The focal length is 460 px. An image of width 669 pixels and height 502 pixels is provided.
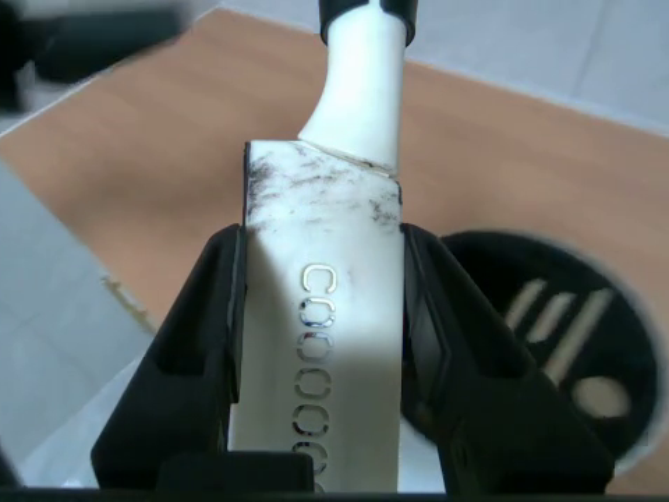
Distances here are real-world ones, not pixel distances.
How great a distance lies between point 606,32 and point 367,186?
57.8cm

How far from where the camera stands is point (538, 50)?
622 mm

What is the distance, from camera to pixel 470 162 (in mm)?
615

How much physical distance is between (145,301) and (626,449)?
0.476 meters

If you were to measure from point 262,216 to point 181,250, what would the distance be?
0.491m

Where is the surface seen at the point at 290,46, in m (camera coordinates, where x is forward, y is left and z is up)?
(0.895, 0.089, 0.405)

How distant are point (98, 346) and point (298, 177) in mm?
1291

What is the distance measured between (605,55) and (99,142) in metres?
0.771

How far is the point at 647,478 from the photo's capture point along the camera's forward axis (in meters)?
0.371

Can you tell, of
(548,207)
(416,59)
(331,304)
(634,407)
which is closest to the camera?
(331,304)

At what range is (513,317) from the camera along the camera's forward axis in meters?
0.256

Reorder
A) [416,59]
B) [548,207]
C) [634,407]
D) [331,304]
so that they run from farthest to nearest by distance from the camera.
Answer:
[416,59] → [548,207] → [634,407] → [331,304]

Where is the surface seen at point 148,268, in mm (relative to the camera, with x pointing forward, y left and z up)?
(565, 240, -23)

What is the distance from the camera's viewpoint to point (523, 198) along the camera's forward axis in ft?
1.855

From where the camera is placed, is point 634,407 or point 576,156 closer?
point 634,407

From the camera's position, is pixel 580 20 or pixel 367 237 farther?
pixel 580 20

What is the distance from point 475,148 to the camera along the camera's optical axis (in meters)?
0.632

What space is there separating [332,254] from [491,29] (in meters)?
0.642

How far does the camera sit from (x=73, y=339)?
114.4 cm

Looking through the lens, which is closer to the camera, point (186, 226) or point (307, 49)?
point (186, 226)

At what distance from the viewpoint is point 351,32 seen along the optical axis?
130mm

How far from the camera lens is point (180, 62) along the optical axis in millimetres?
925

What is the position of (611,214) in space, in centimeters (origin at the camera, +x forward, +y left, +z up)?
(53.5, -30.5, 4.1)
